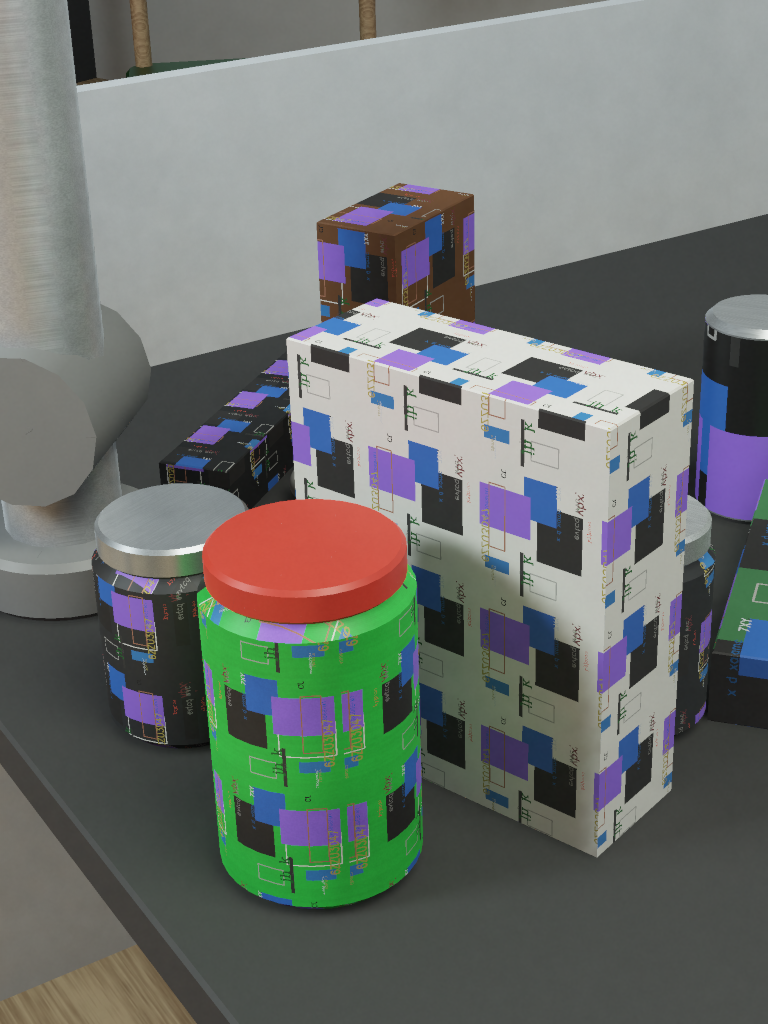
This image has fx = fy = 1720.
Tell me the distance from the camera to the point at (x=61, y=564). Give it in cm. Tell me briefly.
That's 91.9 cm.

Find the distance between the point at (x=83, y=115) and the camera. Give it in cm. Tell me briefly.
Roughly 128.0 cm from the viewpoint.

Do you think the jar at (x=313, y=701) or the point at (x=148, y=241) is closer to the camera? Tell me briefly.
The closer one is the jar at (x=313, y=701).

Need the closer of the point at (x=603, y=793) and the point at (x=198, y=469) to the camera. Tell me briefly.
That's the point at (x=603, y=793).

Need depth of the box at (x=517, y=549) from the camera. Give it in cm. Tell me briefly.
The depth is 70.2 cm.

